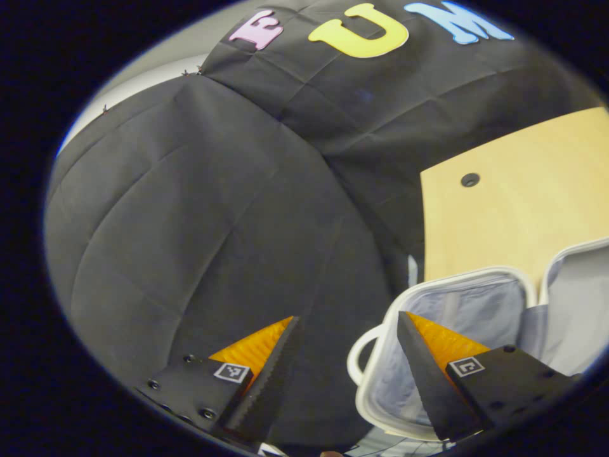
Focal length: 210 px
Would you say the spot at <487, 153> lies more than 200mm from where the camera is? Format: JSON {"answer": true}
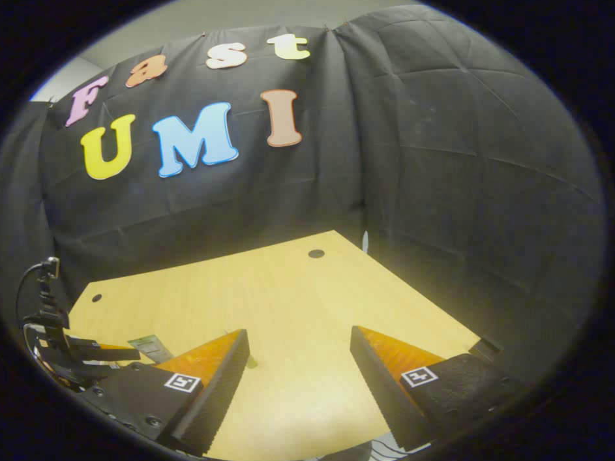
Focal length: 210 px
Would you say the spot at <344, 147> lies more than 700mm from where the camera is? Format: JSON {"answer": true}
